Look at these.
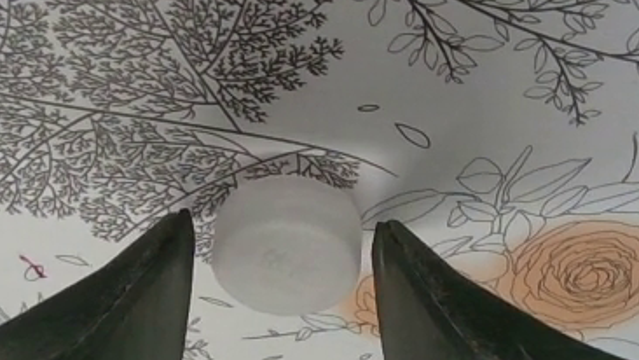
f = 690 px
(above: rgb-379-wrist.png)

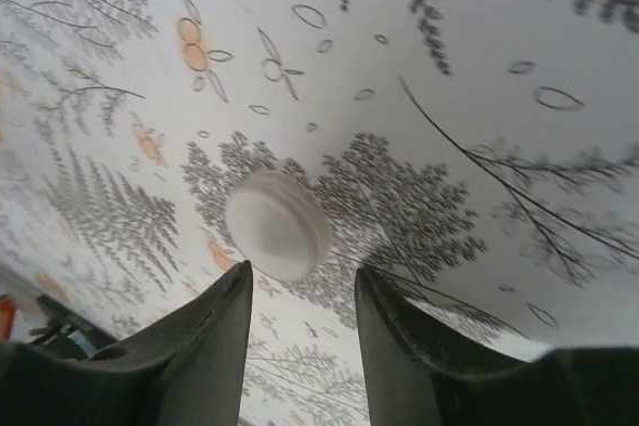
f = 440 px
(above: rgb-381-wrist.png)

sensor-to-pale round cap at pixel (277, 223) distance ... 15.1 cm
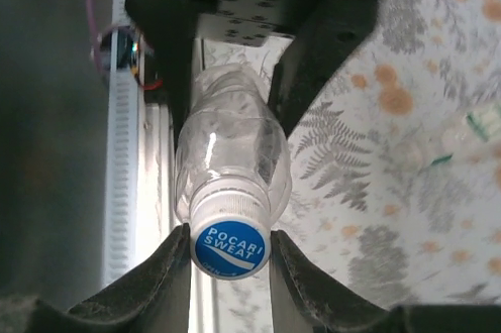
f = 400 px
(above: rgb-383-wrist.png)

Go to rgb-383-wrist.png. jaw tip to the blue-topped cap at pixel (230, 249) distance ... 1.1 cm
